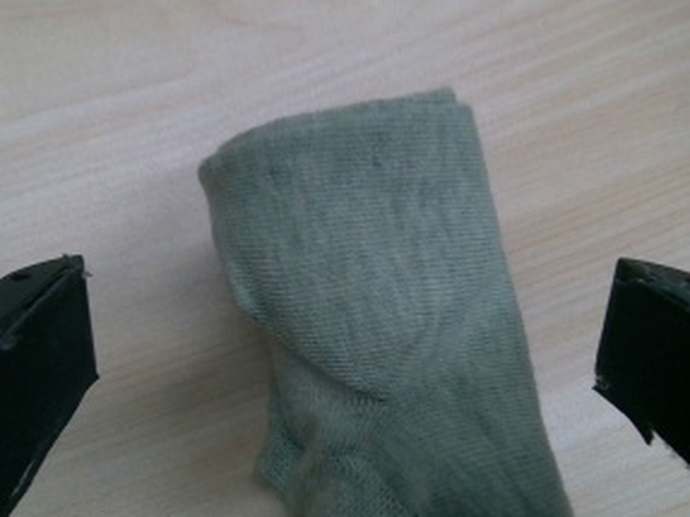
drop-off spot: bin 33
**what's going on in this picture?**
a folded grey-green sock is lying on a light wood-grain surface, with black gripper fingers on either side.

**Which is at less depth: the folded grey-green sock seen at (390, 321) or the surface at (655, 462)?**
The folded grey-green sock seen at (390, 321), it seems.

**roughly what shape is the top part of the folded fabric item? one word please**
rectangular

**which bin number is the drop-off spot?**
the drop-off spot is bin 33.

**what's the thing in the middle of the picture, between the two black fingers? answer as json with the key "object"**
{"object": "sock"}

